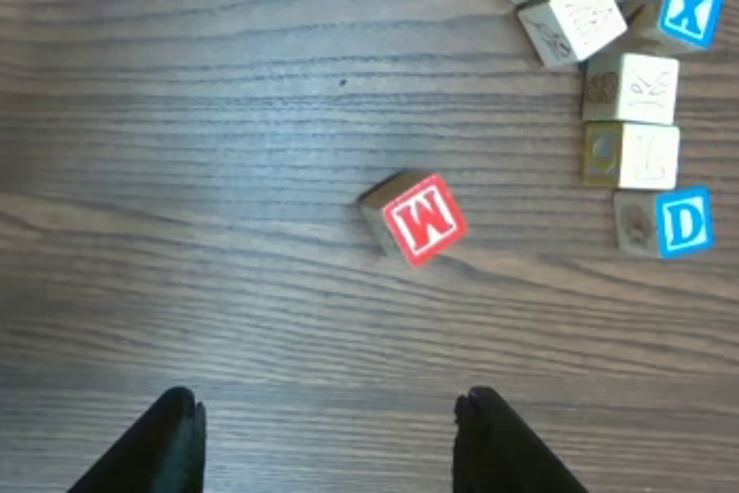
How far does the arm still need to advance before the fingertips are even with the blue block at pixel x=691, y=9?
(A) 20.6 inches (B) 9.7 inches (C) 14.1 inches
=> B
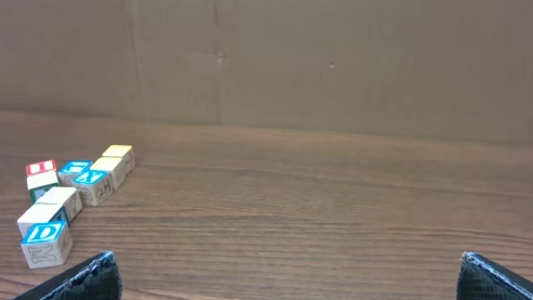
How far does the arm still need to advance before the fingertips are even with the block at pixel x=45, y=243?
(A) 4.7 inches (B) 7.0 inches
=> B
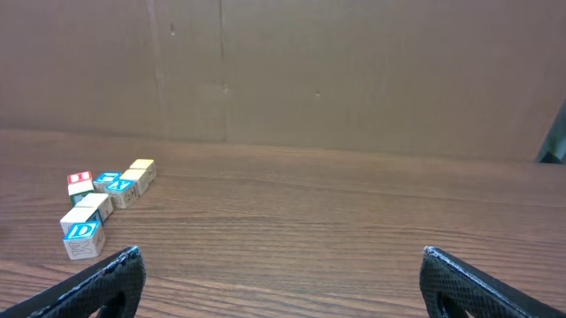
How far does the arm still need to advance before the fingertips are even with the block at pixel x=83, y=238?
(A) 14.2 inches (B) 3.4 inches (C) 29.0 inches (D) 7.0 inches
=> D
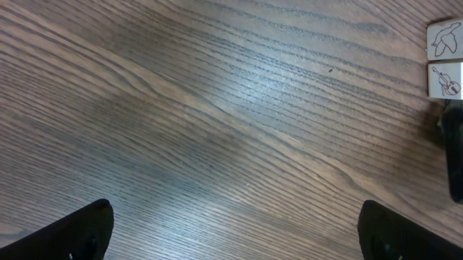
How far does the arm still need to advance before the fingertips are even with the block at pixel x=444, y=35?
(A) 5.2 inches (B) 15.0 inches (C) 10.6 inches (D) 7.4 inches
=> A
